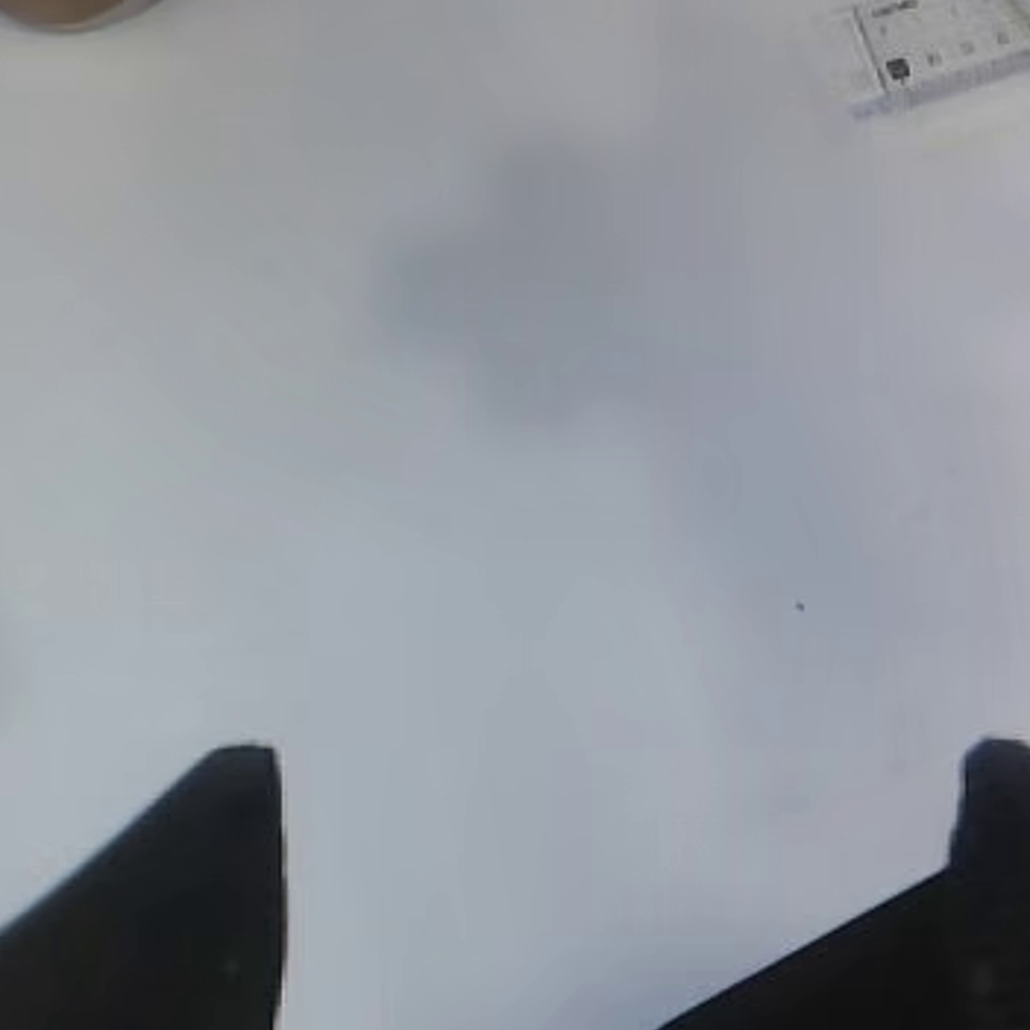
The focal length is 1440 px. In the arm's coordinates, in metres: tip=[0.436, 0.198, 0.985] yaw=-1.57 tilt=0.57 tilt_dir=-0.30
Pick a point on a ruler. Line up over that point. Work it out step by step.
Ruler: at (961, 30)
Where the gripper would land: (433, 763)
Offset right in the image: about 0.130 m
Offset up in the image: about 0.186 m
Image right, in the arm's axes = (cos(yaw), sin(yaw)) = (cos(-1.57), sin(-1.57)) = (0.001, -1.000)
Image up, in the arm's axes = (-sin(yaw), cos(yaw)) = (1.000, 0.001)
Move = offset right * image right + offset up * image up = 0.130 * (0.001, -1.000) + 0.186 * (1.000, 0.001) = (0.186, -0.130) m
New position = tip + move = (0.436, 0.198) + (0.186, -0.130) = (0.622, 0.068) m
Length of the move = sqrt(0.186^2 + (-0.130)^2) = 0.227 m
Lined up before moving (within 0.02 m)? 0.227 >= 0.02, so no
